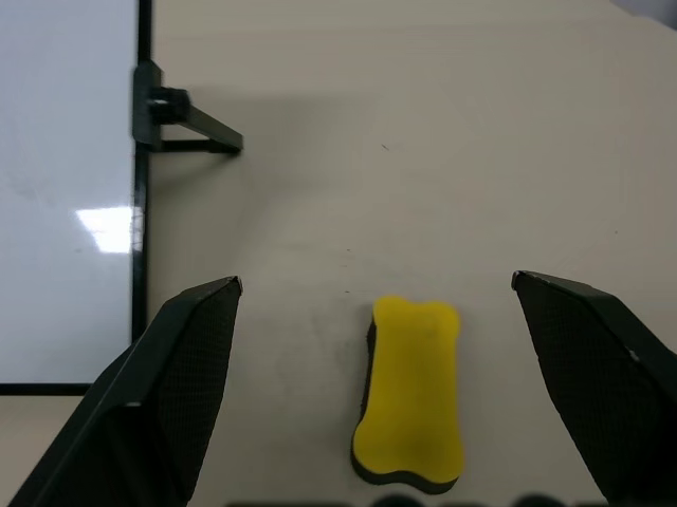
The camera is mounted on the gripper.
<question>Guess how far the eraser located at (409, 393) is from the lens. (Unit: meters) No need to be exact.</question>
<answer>0.16 m</answer>
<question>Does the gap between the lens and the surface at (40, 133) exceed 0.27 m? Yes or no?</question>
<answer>No</answer>
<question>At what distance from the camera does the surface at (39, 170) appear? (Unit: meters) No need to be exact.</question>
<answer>0.17 m</answer>
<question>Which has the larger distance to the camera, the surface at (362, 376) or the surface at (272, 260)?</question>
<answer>The surface at (272, 260)</answer>
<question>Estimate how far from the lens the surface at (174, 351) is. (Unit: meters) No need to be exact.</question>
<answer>0.07 m</answer>
